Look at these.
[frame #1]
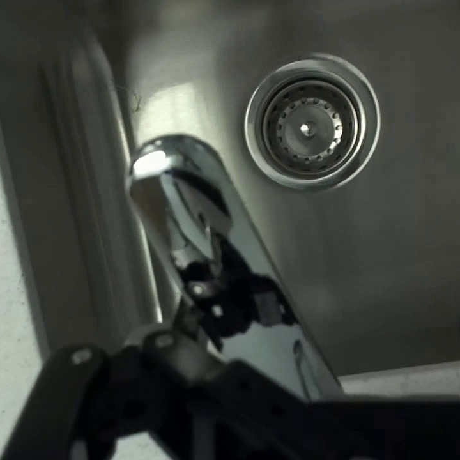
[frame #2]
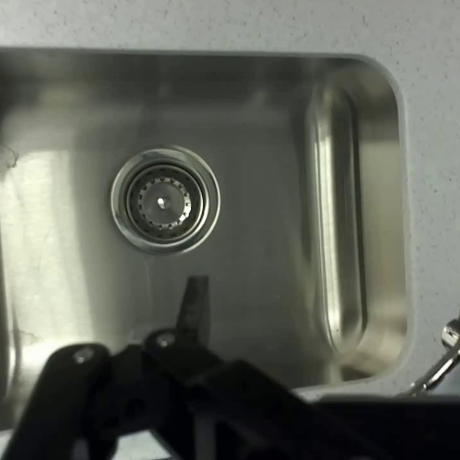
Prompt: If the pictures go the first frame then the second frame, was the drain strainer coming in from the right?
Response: yes

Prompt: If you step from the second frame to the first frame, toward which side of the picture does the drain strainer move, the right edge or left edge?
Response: right edge

